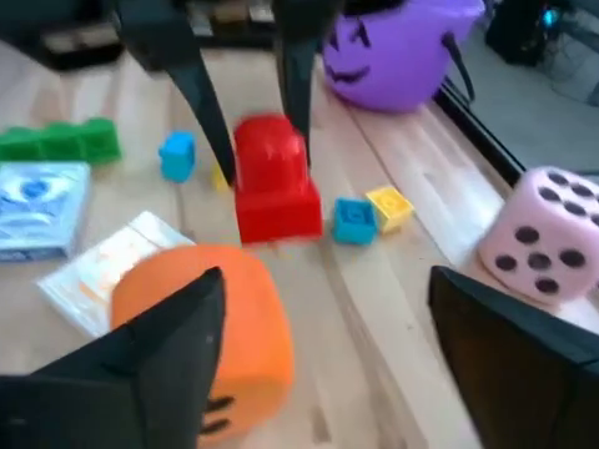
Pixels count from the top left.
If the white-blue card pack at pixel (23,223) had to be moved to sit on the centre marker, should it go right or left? Right
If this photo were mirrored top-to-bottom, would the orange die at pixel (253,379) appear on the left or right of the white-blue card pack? Right
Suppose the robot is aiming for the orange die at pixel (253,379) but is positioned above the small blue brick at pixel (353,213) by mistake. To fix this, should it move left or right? Left
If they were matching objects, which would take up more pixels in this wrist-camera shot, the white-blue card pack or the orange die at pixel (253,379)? The orange die
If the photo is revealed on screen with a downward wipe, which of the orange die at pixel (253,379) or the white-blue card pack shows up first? The white-blue card pack
